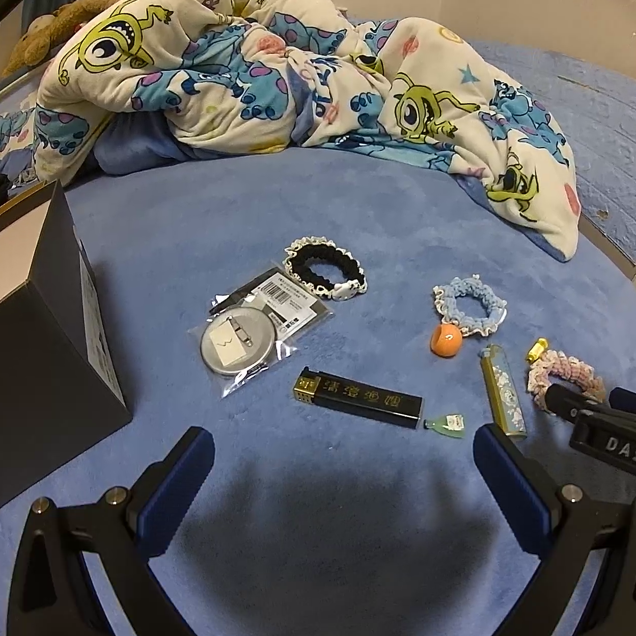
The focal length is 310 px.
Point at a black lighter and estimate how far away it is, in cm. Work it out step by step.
Location: (361, 399)
Edge pixels: (295, 382), (421, 415)
Apparent size = sqrt((421 - 295)**2 + (415 - 382)**2) = 130 px
Physical size ~ 7.9 cm
Depth = focal length * physical size / apparent size = 310 * 7.9 / 130 = 18.8 cm
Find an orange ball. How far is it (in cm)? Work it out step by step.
Location: (446, 340)
Edge pixels: (441, 357), (452, 324)
Apparent size = sqrt((452 - 441)**2 + (357 - 324)**2) = 35 px
Physical size ~ 2.5 cm
Depth = focal length * physical size / apparent size = 310 * 2.5 / 35 = 22.1 cm
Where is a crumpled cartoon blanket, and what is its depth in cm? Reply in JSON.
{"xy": [302, 82], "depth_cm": 45.2}
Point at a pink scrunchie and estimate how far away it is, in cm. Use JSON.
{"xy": [566, 374], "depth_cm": 21.0}
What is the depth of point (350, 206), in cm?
37.0
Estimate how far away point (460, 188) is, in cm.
45.3
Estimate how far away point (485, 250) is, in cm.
32.8
